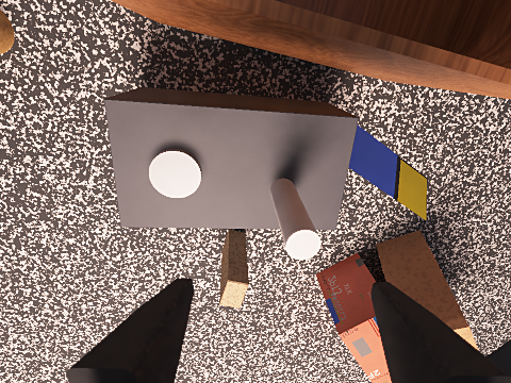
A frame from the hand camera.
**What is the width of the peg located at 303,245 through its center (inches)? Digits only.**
0.7

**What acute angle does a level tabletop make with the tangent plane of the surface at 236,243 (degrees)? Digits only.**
90

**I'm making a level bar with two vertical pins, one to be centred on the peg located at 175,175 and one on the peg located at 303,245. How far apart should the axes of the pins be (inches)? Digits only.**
2.8

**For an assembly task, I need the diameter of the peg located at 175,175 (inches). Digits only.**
1.3

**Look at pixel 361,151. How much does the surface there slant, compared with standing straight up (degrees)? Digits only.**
41

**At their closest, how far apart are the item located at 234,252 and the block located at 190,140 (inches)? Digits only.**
1.8

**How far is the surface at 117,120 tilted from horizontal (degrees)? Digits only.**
0

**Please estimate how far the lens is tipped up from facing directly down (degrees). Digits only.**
24

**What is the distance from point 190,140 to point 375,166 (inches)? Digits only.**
6.6

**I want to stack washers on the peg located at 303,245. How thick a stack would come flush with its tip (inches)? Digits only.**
2.7

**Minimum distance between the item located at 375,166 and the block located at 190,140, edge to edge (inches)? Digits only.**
0.2

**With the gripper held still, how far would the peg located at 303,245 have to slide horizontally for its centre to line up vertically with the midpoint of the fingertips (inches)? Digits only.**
0.7

